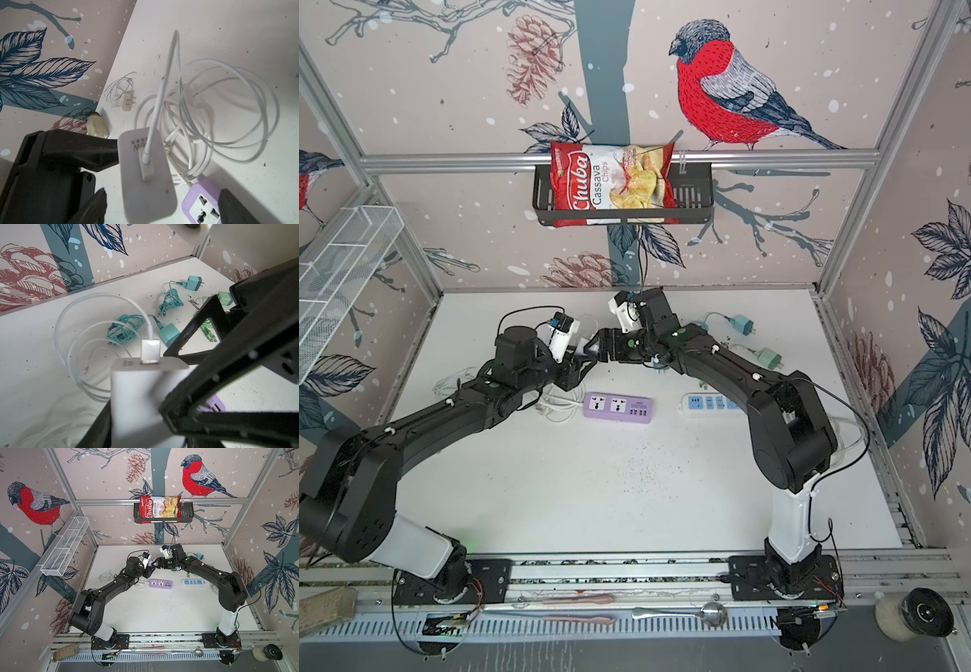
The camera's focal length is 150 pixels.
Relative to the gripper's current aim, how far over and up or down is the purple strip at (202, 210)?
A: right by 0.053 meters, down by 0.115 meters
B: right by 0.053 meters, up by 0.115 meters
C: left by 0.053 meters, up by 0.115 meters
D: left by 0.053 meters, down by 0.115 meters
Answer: A
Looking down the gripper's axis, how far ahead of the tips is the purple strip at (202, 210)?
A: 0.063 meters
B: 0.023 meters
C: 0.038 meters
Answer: A
